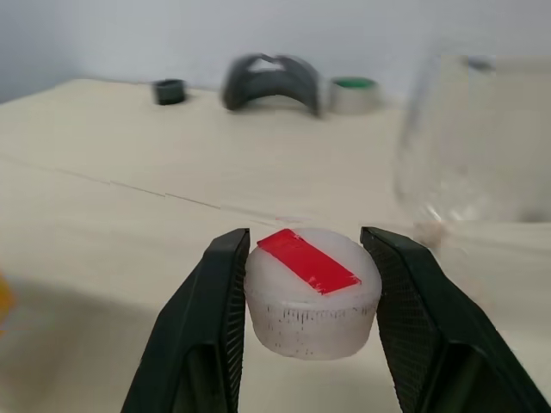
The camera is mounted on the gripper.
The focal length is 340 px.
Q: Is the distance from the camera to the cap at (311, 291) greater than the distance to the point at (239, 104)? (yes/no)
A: no
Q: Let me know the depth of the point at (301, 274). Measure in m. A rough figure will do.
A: 0.08 meters
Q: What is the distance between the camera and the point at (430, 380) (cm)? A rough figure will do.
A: 6 centimeters
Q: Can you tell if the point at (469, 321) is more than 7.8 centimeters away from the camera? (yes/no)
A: no
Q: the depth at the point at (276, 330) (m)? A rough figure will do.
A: 0.08 meters
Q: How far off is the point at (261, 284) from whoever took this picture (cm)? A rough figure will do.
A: 8 centimeters
